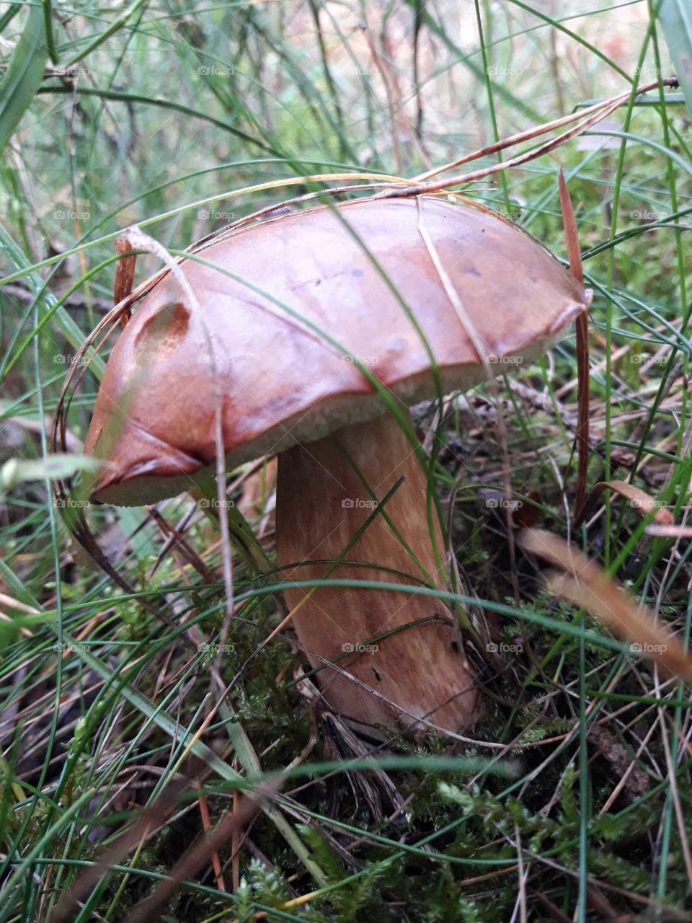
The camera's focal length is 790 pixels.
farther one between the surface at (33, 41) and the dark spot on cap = surface at (33, 41)
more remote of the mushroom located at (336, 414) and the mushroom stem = mushroom stem
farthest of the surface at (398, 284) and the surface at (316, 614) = surface at (316, 614)
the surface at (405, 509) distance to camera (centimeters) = 15.1
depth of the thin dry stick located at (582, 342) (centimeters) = 15.1
